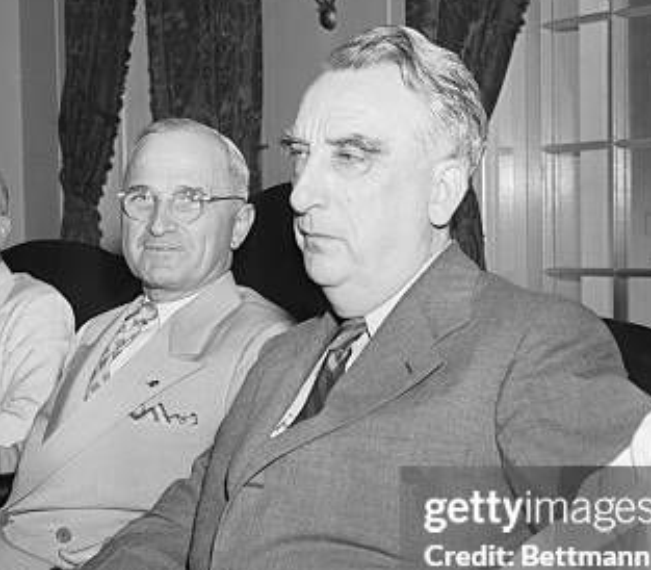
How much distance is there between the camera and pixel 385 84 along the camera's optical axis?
6.89 ft

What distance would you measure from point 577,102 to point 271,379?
2.84 meters

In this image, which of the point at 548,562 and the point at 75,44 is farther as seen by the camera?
the point at 75,44

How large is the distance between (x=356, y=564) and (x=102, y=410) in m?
1.03

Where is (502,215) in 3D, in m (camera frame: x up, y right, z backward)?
(0.21, 0.54, -4.75)

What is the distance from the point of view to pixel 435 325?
6.44 feet

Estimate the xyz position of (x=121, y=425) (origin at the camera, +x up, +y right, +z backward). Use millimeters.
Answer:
(-253, -367, -2765)

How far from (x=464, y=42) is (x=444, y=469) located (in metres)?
2.56

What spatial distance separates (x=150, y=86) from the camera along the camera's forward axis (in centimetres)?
627

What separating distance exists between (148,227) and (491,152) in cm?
199

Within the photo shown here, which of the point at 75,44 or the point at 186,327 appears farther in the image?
the point at 75,44

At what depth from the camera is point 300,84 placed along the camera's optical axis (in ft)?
17.5

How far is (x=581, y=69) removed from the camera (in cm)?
477

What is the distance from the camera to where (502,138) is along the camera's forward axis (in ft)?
15.5

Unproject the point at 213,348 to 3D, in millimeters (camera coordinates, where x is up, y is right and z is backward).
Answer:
(-115, -203, -2782)

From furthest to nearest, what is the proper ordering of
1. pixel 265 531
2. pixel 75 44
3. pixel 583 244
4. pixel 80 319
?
pixel 75 44 > pixel 583 244 > pixel 80 319 > pixel 265 531

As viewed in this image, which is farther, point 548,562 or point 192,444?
point 192,444

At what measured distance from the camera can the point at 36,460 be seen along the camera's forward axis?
2.83 m

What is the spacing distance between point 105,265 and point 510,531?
2304 millimetres

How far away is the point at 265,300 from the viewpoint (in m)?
2.97

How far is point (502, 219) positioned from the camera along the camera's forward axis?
4765mm

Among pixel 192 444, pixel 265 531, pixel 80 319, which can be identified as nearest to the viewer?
pixel 265 531

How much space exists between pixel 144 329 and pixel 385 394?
112cm
